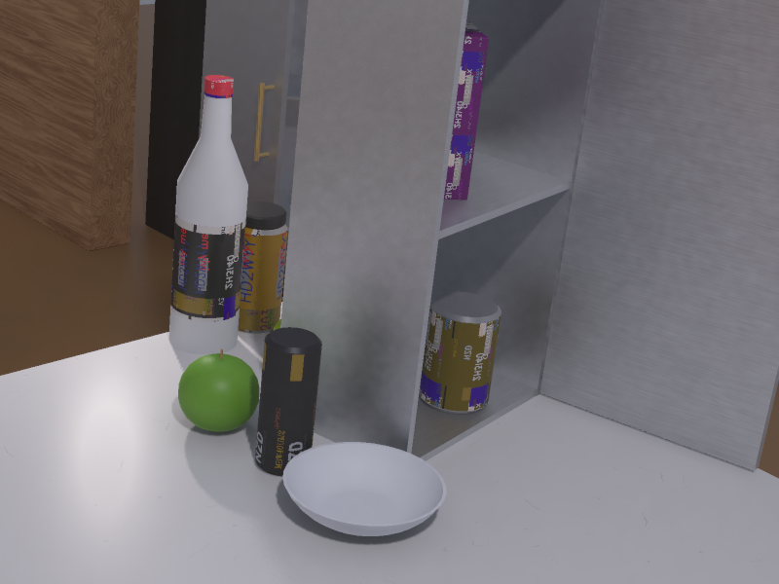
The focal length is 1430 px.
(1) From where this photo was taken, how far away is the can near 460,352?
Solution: 1.46 metres
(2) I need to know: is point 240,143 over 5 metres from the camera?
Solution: nope
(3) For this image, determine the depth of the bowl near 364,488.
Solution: 1.34 metres
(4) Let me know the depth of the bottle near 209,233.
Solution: 1.52 metres
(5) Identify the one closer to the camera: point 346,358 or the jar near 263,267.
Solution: point 346,358
